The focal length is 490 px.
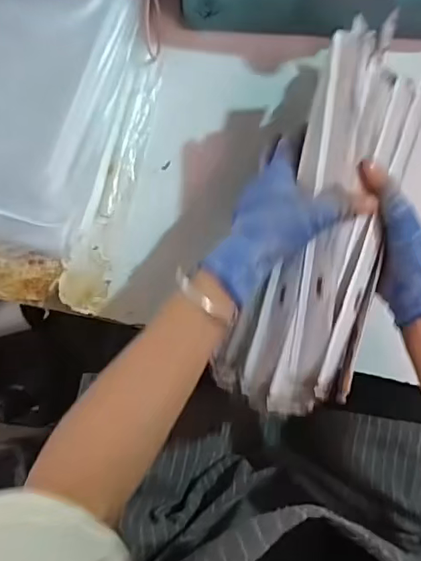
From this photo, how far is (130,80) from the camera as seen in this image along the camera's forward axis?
0.49 m

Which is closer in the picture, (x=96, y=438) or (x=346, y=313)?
(x=96, y=438)

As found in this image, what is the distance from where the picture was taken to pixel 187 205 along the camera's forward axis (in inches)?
18.87

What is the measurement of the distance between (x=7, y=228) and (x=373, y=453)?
40.4cm

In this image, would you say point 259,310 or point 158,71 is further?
point 158,71

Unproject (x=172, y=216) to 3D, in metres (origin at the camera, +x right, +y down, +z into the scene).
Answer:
(-0.031, -0.063, 0.483)

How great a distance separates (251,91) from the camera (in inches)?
19.22

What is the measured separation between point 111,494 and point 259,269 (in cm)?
17.6

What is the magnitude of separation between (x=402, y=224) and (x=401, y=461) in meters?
0.25

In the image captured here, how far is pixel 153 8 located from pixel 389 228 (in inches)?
12.49

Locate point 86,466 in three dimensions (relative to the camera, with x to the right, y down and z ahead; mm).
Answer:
(-72, 114, 330)

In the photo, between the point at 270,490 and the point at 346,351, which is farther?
the point at 270,490

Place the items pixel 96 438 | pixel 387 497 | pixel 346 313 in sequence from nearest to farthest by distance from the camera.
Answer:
pixel 96 438
pixel 346 313
pixel 387 497

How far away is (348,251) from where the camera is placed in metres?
0.37

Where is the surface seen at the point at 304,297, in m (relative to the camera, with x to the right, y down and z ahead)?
(0.074, 0.012, 0.370)

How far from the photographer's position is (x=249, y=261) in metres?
0.35

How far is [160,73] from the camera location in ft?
1.62

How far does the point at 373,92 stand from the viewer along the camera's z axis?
364mm

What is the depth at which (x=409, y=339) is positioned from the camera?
1.249 ft

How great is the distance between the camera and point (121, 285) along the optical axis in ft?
1.58

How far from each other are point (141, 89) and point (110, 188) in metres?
0.10

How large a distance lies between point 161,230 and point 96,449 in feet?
0.71

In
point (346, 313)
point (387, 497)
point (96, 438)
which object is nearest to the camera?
point (96, 438)
